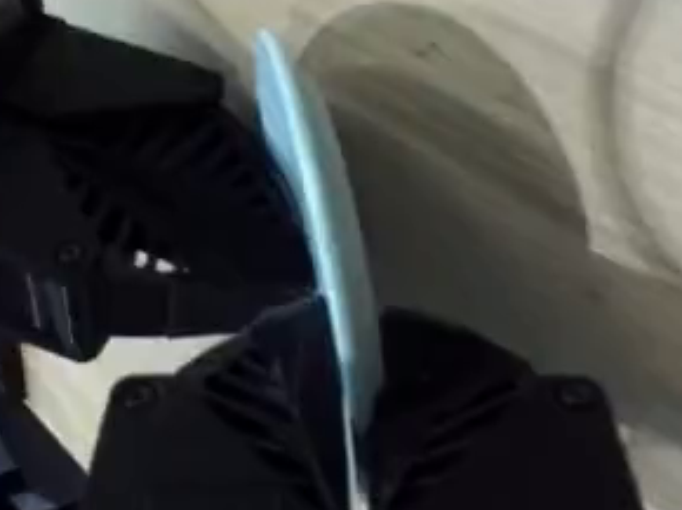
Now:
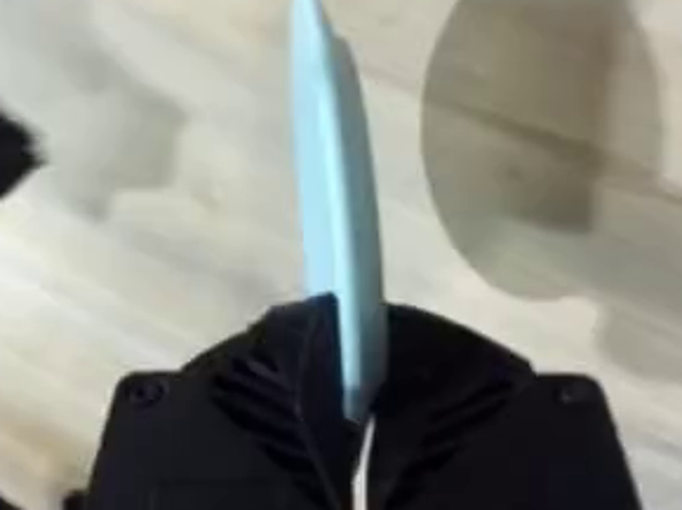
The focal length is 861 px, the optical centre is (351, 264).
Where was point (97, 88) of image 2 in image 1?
hidden
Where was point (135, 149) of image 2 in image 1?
hidden
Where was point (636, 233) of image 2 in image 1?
out of view
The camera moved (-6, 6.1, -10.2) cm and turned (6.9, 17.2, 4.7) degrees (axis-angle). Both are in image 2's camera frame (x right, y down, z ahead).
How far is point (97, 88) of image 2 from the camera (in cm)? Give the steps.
Same point in image 1: hidden, so can't triangulate
Depth ≈ 37.4 cm
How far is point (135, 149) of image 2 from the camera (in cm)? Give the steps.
Same point in image 1: hidden, so can't triangulate
Depth ≈ 37.5 cm
